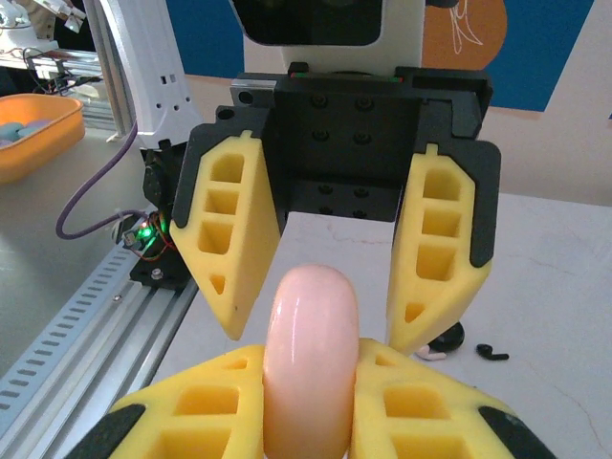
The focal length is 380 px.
Of the case located at (x=312, y=354) and the spot at pixel (x=230, y=191), the more distant from the viewpoint is the spot at pixel (x=230, y=191).
The spot at pixel (x=230, y=191) lies at a distance from the case located at (x=312, y=354) of about 6.4 centimetres.
Measured from the camera, the spot at pixel (x=231, y=109) is 13.6 centimetres away.
